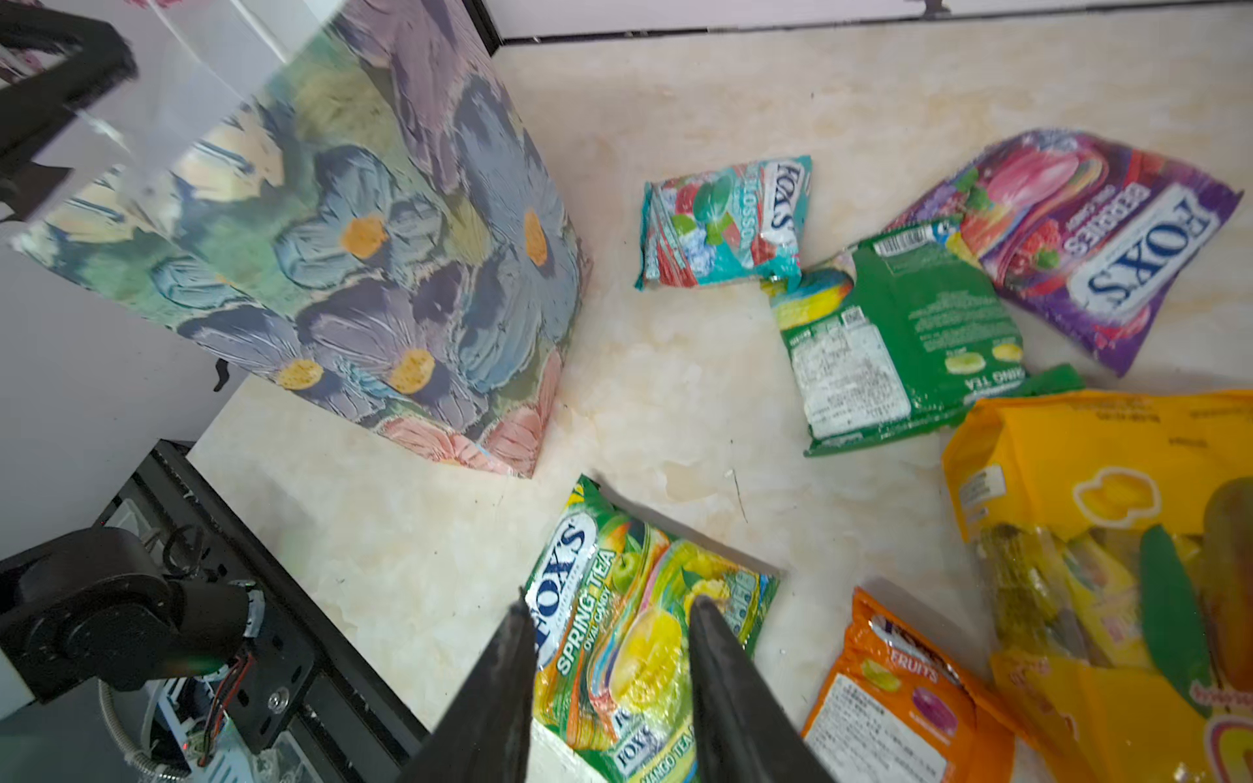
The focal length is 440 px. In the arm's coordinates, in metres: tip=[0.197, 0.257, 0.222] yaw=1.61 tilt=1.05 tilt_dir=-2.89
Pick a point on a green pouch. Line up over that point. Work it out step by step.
Green pouch: pixel (902, 340)
Going straight down, the gripper lands at: (725, 643)
Error right in the image ~ 0.133 m
Error up in the image ~ 0.147 m
Image right, in the arm's axes = (cos(yaw), sin(yaw)) = (cos(1.61), sin(1.61)) = (-0.039, 0.999)
Image up, in the arm's axes = (-sin(yaw), cos(yaw)) = (-0.999, -0.039)
Move = error right * image right + error up * image up = 0.133 * (-0.039, 0.999) + 0.147 * (-0.999, -0.039) = (-0.152, 0.127) m
Goal = tip + move = (0.197, 0.257) + (-0.152, 0.127) = (0.045, 0.384) m
Distance to move = sqrt((-0.152)**2 + 0.127**2) = 0.198 m
Lined up before the move (within 0.02 m)? 0.198 >= 0.02, so no
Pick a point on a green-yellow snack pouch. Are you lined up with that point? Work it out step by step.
Green-yellow snack pouch: pixel (620, 577)
Going straight down, the gripper lands at: (725, 643)
Error right in the image ~ -0.055 m
Error up in the image ~ 0.032 m
Image right, in the arm's axes = (cos(yaw), sin(yaw)) = (cos(1.61), sin(1.61)) = (-0.039, 0.999)
Image up, in the arm's axes = (-sin(yaw), cos(yaw)) = (-0.999, -0.039)
Move = error right * image right + error up * image up = -0.055 * (-0.039, 0.999) + 0.032 * (-0.999, -0.039) = (-0.030, -0.056) m
Goal = tip + move = (0.197, 0.257) + (-0.030, -0.056) = (0.167, 0.201) m
Distance to move = sqrt((-0.030)**2 + (-0.056)**2) = 0.064 m
Lined up (within 0.02 m)? 0.064 >= 0.02, so no
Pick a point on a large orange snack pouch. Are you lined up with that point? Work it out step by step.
Large orange snack pouch: pixel (907, 719)
Going straight down, the gripper lands at: (725, 643)
Error right in the image ~ 0.082 m
Error up in the image ~ -0.030 m
Image right, in the arm's axes = (cos(yaw), sin(yaw)) = (cos(1.61), sin(1.61)) = (-0.039, 0.999)
Image up, in the arm's axes = (-sin(yaw), cos(yaw)) = (-0.999, -0.039)
Move = error right * image right + error up * image up = 0.082 * (-0.039, 0.999) + (-0.030) * (-0.999, -0.039) = (0.027, 0.083) m
Goal = tip + move = (0.197, 0.257) + (0.027, 0.083) = (0.224, 0.340) m
Distance to move = sqrt(0.027**2 + 0.083**2) = 0.087 m
Lined up (within 0.02 m)? 0.087 >= 0.02, so no
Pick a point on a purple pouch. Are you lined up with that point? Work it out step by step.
Purple pouch: pixel (1090, 216)
Going straight down, the gripper lands at: (725, 643)
Error right in the image ~ 0.254 m
Error up in the image ~ 0.207 m
Image right, in the arm's axes = (cos(yaw), sin(yaw)) = (cos(1.61), sin(1.61)) = (-0.039, 0.999)
Image up, in the arm's axes = (-sin(yaw), cos(yaw)) = (-0.999, -0.039)
Move = error right * image right + error up * image up = 0.254 * (-0.039, 0.999) + 0.207 * (-0.999, -0.039) = (-0.217, 0.246) m
Goal = tip + move = (0.197, 0.257) + (-0.217, 0.246) = (-0.020, 0.503) m
Distance to move = sqrt((-0.217)**2 + 0.246**2) = 0.328 m
Lined up (within 0.02 m)? 0.328 >= 0.02, so no
